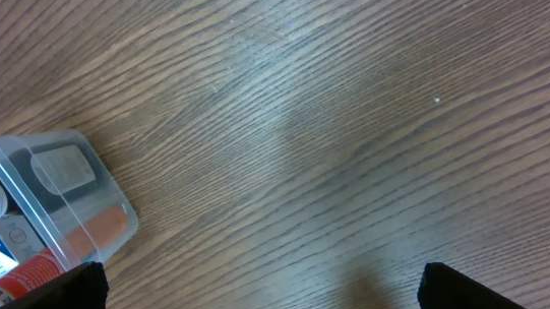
- How far away from the viewer does the point at x=399, y=3 sit? (Unit: centimetres) Answer in a sentence.
- In this image, the depth of the point at x=399, y=3 is roughly 23.9 centimeters.
- Can you tell me whether the point at x=57, y=250 or the point at x=164, y=41 is closer to the camera? Answer in a sentence.
- From the camera's viewpoint, the closer of the point at x=57, y=250 and the point at x=164, y=41 is the point at x=57, y=250.
- What's the distance to the point at x=243, y=51 from the camera position? (Unit: centimetres) Answer in a sentence.
- The point at x=243, y=51 appears at a camera distance of 25.9 centimeters.
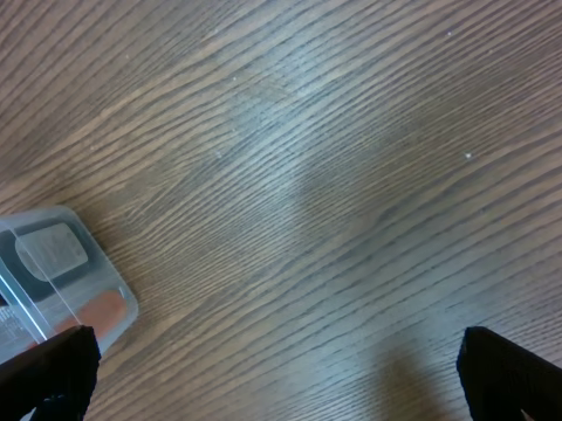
- How far away from the viewer does the point at x=109, y=172 sit? (Unit: centimetres) Answer in a sentence.
- In this image, the depth of the point at x=109, y=172 is roughly 29.2 centimeters.
- Can you tell me whether the point at x=115, y=390 or the point at x=282, y=104 is closer to the camera? Answer in a sentence.
- From the camera's viewpoint, the closer of the point at x=115, y=390 and the point at x=282, y=104 is the point at x=282, y=104.
- What's the distance to the point at x=367, y=146 from the camera position? (Unit: centimetres) Answer in a sentence.
- The point at x=367, y=146 appears at a camera distance of 26.0 centimeters.
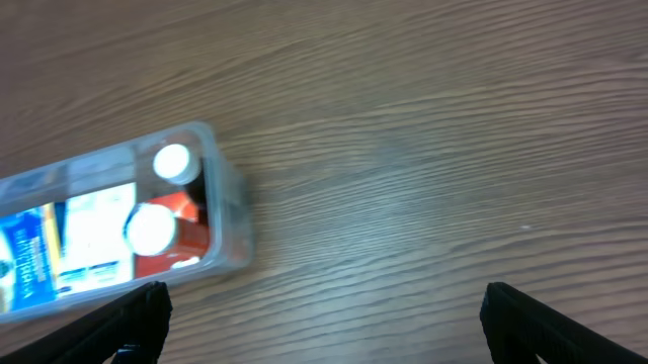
- How far away from the viewer does the point at x=373, y=30 sit? (Unit: centimetres) Answer in a sentence.
- In this image, the depth of the point at x=373, y=30 is roughly 41.3 centimeters.
- Can you tell me whether the point at x=20, y=27 or the point at x=646, y=129 is closer to the camera? Answer in a sentence.
- From the camera's viewpoint, the closer of the point at x=20, y=27 and the point at x=646, y=129 is the point at x=646, y=129.
- What's the distance to the point at x=494, y=262 from the camera position? (Unit: centimetres) Answer in a sentence.
- The point at x=494, y=262 appears at a camera distance of 30.2 centimeters.
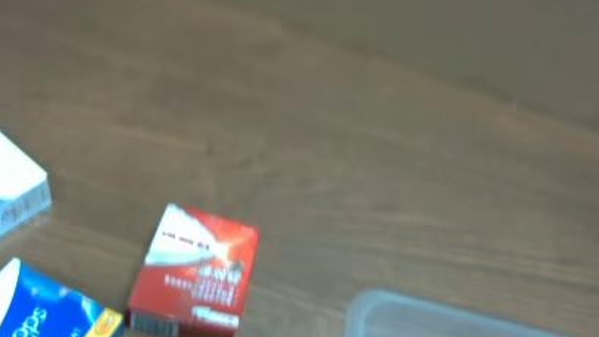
- How far away from the viewer does the point at x=186, y=137 sit? (Unit: centimetres) Answer in a sentence.
- In this image, the depth of the point at x=186, y=137 is roughly 43.9 centimeters.
- Can you tell me whether the point at x=125, y=231 or the point at x=598, y=325 is closer to the camera? Answer in a sentence.
- From the camera's viewpoint, the closer of the point at x=125, y=231 and the point at x=598, y=325 is the point at x=125, y=231.
- What's the distance to the point at x=62, y=127 from the camera position? (Unit: centimetres) Answer in a sentence.
- The point at x=62, y=127 appears at a camera distance of 40.7 centimeters.
